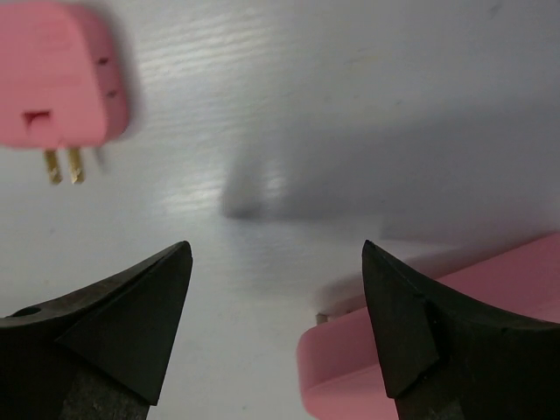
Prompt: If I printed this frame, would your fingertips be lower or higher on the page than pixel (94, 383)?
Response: higher

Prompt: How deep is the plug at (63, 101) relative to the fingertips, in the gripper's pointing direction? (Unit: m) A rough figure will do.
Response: 0.04

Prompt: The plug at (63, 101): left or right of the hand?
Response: left

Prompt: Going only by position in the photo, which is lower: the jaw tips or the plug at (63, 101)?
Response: the jaw tips

